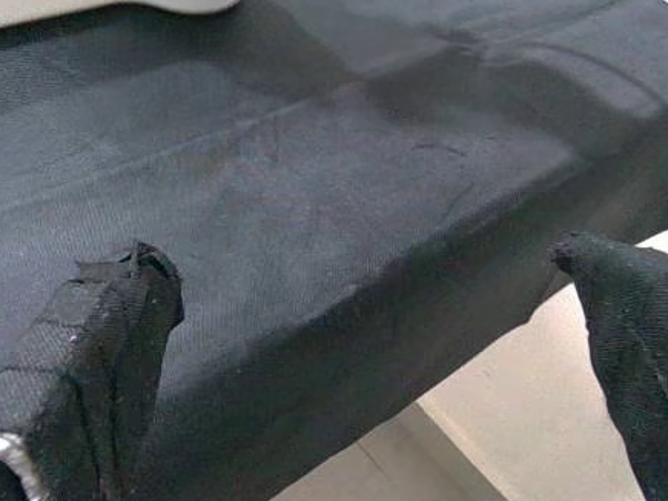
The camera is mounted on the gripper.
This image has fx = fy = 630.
In camera coordinates, the spot at pixel (291, 105) has a depth of 26.4 cm.
The spot at pixel (122, 354) has a depth from the camera of 8.1 cm.
The distance from the camera to the spot at pixel (246, 45) is 28.1 cm.
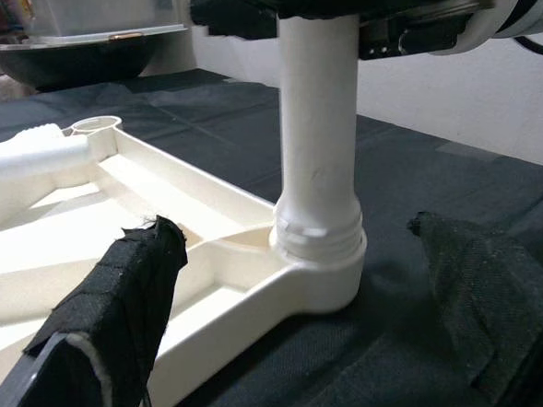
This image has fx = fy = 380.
In camera coordinates, the spot at pixel (295, 35) has a depth of 15.6 cm.
The spot at pixel (256, 159) has a depth from the camera of 42.0 cm.
The distance from the camera to the spot at pixel (183, 173) is 34.0 cm.
